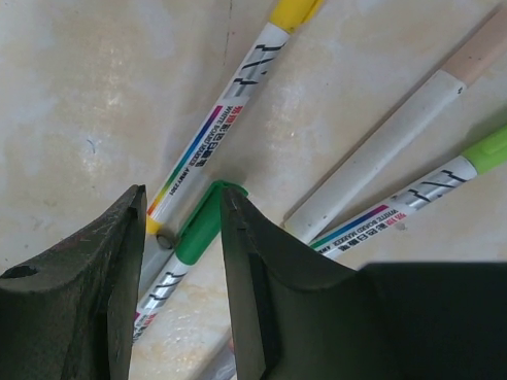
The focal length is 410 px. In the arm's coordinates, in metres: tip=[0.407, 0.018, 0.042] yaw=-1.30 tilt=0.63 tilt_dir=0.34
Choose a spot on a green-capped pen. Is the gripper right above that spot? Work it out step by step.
Green-capped pen: at (200, 232)
Spot straight below the gripper: (187, 176)
Gap right in the picture ≈ 0.005 m
Gap up in the picture ≈ -0.025 m
Picture right, in the arm's axes = (cos(yaw), sin(yaw)) = (cos(-1.30), sin(-1.30)) = (0.267, -0.964)
Picture up, in the arm's axes = (-sin(yaw), cos(yaw)) = (0.964, 0.267)
Move = gap right × picture right + gap up × picture up = 0.005 × (0.267, -0.964) + (-0.025) × (0.964, 0.267) = (-0.023, -0.011) m
Goal = tip + move = (0.407, 0.018) + (-0.023, -0.011) = (0.384, 0.007) m
Distance to move = √((-0.023)² + (-0.011)²) = 0.025 m
Lined up (within 0.02 m)? 0.025 ≥ 0.02, so no
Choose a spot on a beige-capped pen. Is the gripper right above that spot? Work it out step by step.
Beige-capped pen: at (483, 43)
Spot straight below the gripper: (187, 176)
Gap right in the picture ≈ 0.111 m
Gap up in the picture ≈ 0.054 m
Picture right, in the arm's axes = (cos(yaw), sin(yaw)) = (cos(-1.30), sin(-1.30)) = (0.267, -0.964)
Picture up, in the arm's axes = (-sin(yaw), cos(yaw)) = (0.964, 0.267)
Move = gap right × picture right + gap up × picture up = 0.111 × (0.267, -0.964) + 0.054 × (0.964, 0.267) = (0.082, -0.093) m
Goal = tip + move = (0.407, 0.018) + (0.082, -0.093) = (0.489, -0.075) m
Distance to move = √(0.082² + (-0.093)²) = 0.124 m
Lined up (within 0.02 m)? 0.124 ≥ 0.02, so no
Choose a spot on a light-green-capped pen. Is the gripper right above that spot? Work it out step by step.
Light-green-capped pen: at (494, 144)
Spot straight below the gripper: (187, 176)
Gap right in the picture ≈ 0.120 m
Gap up in the picture ≈ 0.017 m
Picture right, in the arm's axes = (cos(yaw), sin(yaw)) = (cos(-1.30), sin(-1.30)) = (0.267, -0.964)
Picture up, in the arm's axes = (-sin(yaw), cos(yaw)) = (0.964, 0.267)
Move = gap right × picture right + gap up × picture up = 0.120 × (0.267, -0.964) + 0.017 × (0.964, 0.267) = (0.048, -0.111) m
Goal = tip + move = (0.407, 0.018) + (0.048, -0.111) = (0.455, -0.093) m
Distance to move = √(0.048² + (-0.111)²) = 0.121 m
Lined up (within 0.02 m)? 0.121 ≥ 0.02, so no
